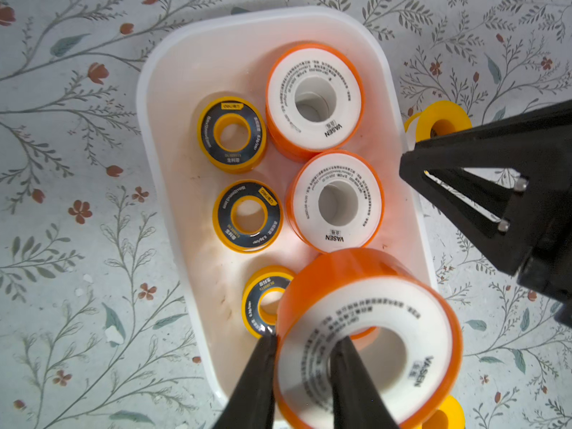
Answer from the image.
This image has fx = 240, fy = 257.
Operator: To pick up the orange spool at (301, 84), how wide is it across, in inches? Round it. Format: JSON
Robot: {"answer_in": 3}
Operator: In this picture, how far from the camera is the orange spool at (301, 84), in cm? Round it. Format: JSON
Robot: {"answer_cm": 18}
